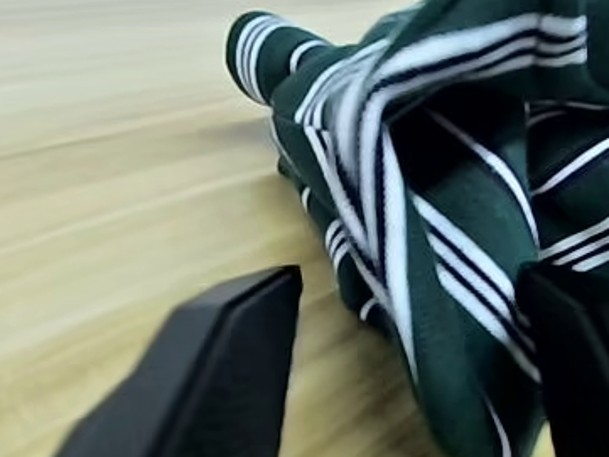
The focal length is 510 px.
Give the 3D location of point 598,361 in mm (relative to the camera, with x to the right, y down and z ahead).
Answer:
(38, 17, 61)

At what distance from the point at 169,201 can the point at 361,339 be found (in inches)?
3.21

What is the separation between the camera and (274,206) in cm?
17.4

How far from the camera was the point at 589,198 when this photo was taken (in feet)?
0.363

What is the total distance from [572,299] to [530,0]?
0.045m

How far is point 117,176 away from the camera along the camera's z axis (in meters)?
0.183

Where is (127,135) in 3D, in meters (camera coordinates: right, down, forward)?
(-0.066, -0.035, 0.207)

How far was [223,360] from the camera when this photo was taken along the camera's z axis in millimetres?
67

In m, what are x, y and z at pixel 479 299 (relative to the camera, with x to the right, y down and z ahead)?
(0.032, 0.013, 0.090)

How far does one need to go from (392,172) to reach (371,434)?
0.191 feet

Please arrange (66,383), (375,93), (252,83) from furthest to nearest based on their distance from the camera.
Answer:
(252,83)
(66,383)
(375,93)

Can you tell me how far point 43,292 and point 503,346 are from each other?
113 millimetres

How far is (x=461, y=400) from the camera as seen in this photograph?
0.083 meters

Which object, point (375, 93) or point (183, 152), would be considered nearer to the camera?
point (375, 93)

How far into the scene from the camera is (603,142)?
0.388 feet

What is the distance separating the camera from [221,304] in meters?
0.076

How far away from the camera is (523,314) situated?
8.6 cm

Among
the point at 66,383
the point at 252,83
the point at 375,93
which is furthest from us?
the point at 252,83

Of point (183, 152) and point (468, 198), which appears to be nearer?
point (468, 198)

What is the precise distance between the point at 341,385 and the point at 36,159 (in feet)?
0.445

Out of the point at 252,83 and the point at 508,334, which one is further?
the point at 252,83

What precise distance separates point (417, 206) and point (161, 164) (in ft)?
0.391

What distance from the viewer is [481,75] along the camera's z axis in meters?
0.083
